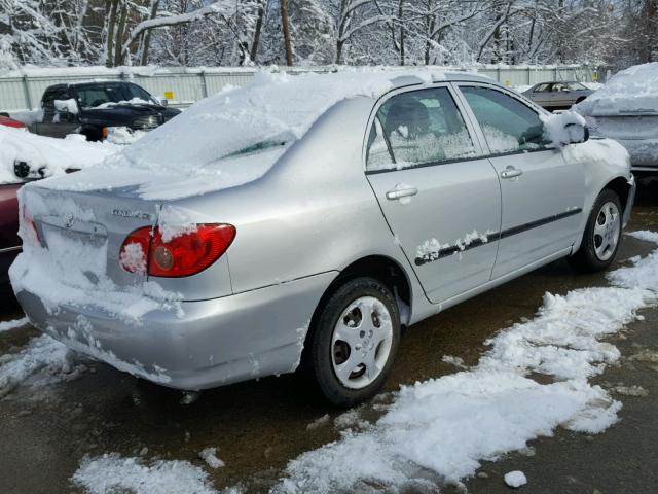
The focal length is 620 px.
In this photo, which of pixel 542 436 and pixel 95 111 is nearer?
pixel 542 436

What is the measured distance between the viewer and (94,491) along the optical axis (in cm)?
249

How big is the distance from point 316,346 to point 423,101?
4.94ft

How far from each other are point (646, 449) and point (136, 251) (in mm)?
2242

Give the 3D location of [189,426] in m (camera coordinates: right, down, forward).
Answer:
(-0.66, 0.85, 2.95)

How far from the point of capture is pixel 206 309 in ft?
7.79

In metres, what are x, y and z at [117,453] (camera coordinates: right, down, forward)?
(-0.93, 0.91, 2.74)

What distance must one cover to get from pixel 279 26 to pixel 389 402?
33.2 metres

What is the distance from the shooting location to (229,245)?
95.0 inches

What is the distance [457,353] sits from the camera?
357cm

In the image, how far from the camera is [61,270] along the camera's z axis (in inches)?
113

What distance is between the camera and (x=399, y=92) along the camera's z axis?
3.28 meters

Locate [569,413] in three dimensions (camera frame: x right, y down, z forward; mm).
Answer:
(1095, 757, 2838)

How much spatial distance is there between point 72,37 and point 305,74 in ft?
90.8

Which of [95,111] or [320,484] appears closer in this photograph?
[320,484]

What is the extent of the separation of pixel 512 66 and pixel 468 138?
31058 mm

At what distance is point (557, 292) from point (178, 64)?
33.2 meters

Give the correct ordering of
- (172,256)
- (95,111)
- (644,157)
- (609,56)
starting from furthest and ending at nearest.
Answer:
(609,56) > (95,111) > (644,157) > (172,256)

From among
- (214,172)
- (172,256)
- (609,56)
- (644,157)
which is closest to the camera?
(172,256)

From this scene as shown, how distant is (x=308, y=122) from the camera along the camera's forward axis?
2.94 meters

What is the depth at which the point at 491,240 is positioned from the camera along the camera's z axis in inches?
141

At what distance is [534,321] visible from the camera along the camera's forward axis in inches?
155

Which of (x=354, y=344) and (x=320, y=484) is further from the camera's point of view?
(x=354, y=344)
